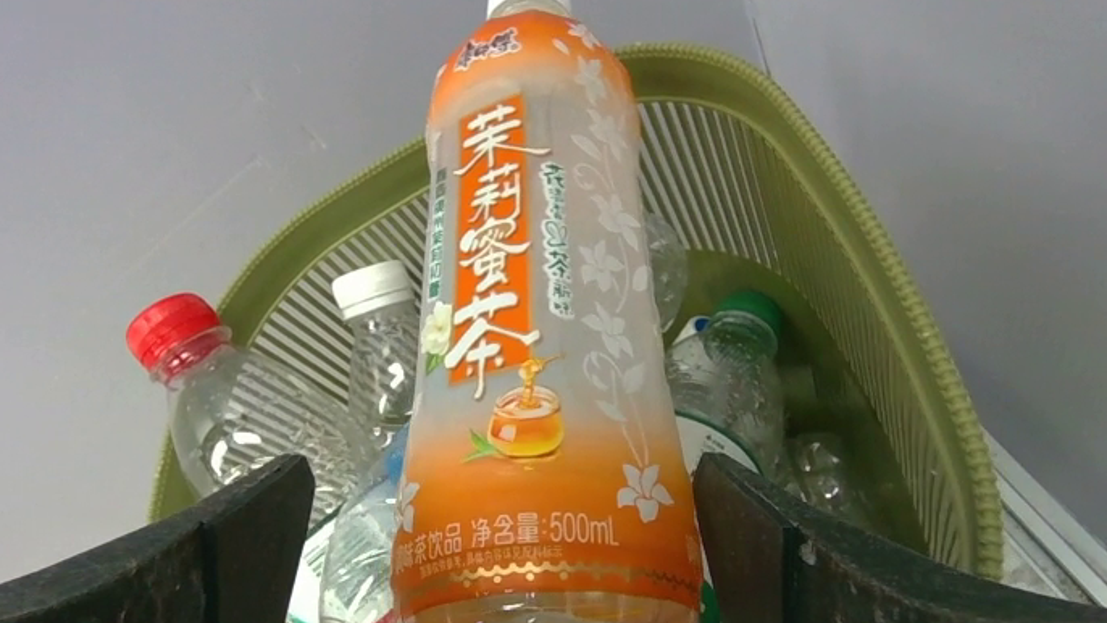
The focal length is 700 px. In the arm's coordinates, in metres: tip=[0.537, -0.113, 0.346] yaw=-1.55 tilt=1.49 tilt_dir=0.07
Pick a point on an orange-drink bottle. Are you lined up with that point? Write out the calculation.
Orange-drink bottle: pixel (547, 549)
Where the gripper would land if it went straight down: (499, 467)
Error right in the image ≈ 0.019 m
Error up in the image ≈ -0.027 m
Image right, in the arm's axes = (cos(yaw), sin(yaw)) = (cos(-1.55), sin(-1.55)) = (0.021, -1.000)
Image up, in the arm's axes = (-sin(yaw), cos(yaw)) = (1.000, 0.021)
Move = error right × image right + error up × image up = 0.019 × (0.021, -1.000) + (-0.027) × (1.000, 0.021) = (-0.027, -0.020) m
Target = tip + move = (0.537, -0.113) + (-0.027, -0.020) = (0.510, -0.133) m
Distance to move = √((-0.027)² + (-0.020)²) = 0.034 m
Lined up (within 0.02 m)? 0.034 ≥ 0.02, so no
